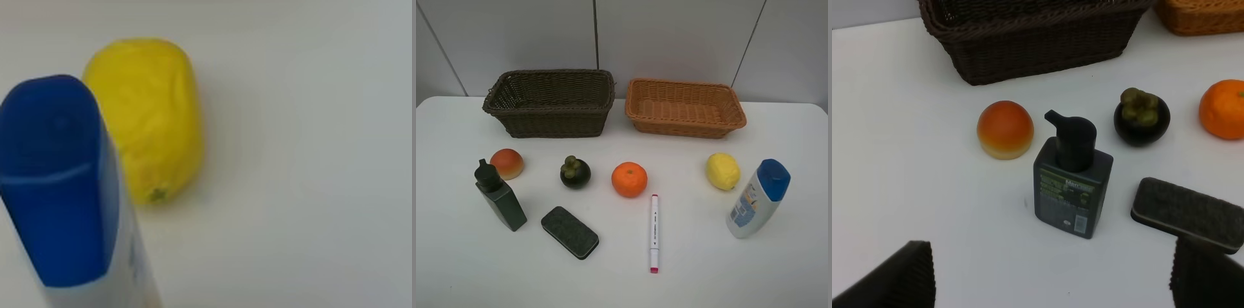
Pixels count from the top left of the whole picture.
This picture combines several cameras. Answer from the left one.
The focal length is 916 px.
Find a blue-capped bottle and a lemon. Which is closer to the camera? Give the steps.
Blue-capped bottle: pixel (84, 243), depth ≈ 26.3 cm
Lemon: pixel (147, 118), depth ≈ 41.4 cm
Comparison: 26.3 < 41.4
Answer: blue-capped bottle
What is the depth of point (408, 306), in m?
0.40
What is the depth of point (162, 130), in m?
0.41
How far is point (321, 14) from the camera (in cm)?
52.9
